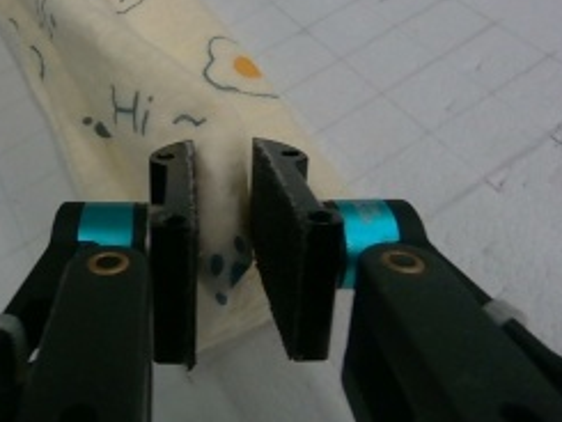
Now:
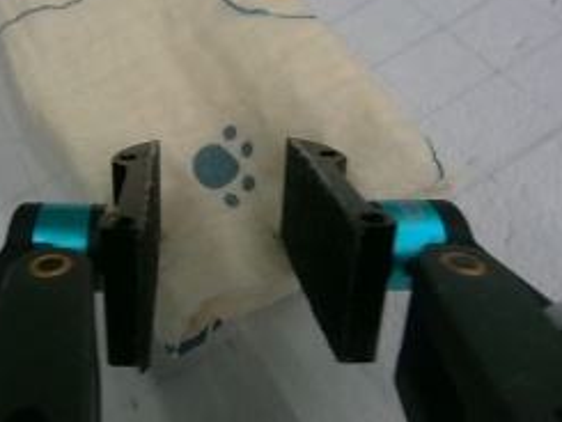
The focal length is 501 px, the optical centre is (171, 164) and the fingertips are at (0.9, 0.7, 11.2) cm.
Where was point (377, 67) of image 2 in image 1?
[324, 130]
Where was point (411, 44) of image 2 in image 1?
[354, 109]
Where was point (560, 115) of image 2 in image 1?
[481, 170]
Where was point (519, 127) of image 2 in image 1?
[445, 181]
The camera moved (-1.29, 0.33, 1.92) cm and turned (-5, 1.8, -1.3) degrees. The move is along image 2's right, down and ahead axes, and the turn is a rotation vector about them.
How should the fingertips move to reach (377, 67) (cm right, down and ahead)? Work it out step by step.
Match in image 1: (324, 130)
Lens distortion: small
Corrected for the turn = (324, 130) rotated by (5, -1.8, 1.3) degrees = (310, 90)
Parallax in x = 310 − 377 = -67 px
Pixels from centre = 310 − 171 = 139 px
Depth = (focal length × move right − pixels from centre × move ahead) / parallax = (501 × (-1.29) − 139 × 1.92) / (-67) = (-646.29 − 266.88) / (-67) = -913.17 / (-67) = 13.6 cm
Right of the camera = (x − centre x) × depth / focal length = (377 − 171) × 13.6 / 501 = 5.6 cm
Down from the camera = (y − centre y) × depth / focal length = (67 − 164) × 13.6 / 501 = -2.6 cm
From the fingertips = (right, down, depth) − fingertips = (5.6, -2.6, 13.6) − (0.9, 0.7, 11.2) = (4.7, -3.3, 2.4) cm
Would closing now pinch that exact spot? no
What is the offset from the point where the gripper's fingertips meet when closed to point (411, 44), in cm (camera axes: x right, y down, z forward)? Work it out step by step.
Match in image 1: (354, 109)
Lens distortion: small
Corrected for the turn = (354, 109) rotated by (5, -1.8, 1.3) degrees = (340, 69)
Parallax in x = 340 − 411 = -71 px
Pixels from centre = 340 − 171 = 169 px
Depth = (focal length × move right − pixels from centre × move ahead) / parallax = (501 × (-1.29) − 169 × 1.92) / (-71) = (-646.29 − 324.48) / (-71) = -970.77 / (-71) = 13.7 cm
Right of the camera = (x − centre x) × depth / focal length = (411 − 171) × 13.7 / 501 = 6.6 cm
Down from the camera = (y − centre y) × depth / focal length = (44 − 164) × 13.7 / 501 = -3.3 cm
From the fingertips = (right, down, depth) − fingertips = (6.6, -3.3, 13.7) − (0.9, 0.7, 11.2) = (5.7, -4.0, 2.5) cm
Would closing now pinch that exact spot? no
